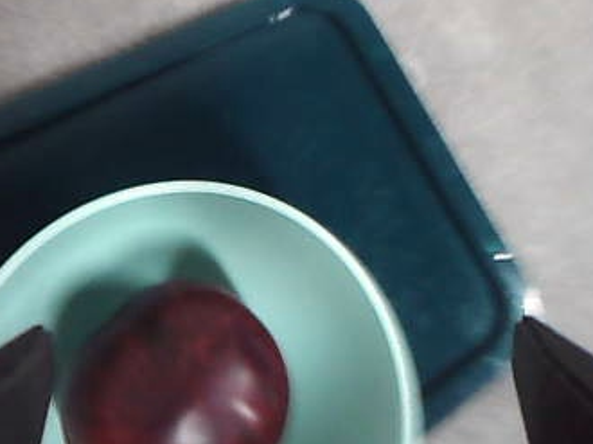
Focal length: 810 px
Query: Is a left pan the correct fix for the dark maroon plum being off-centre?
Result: Yes
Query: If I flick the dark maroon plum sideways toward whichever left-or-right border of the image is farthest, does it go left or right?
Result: Right
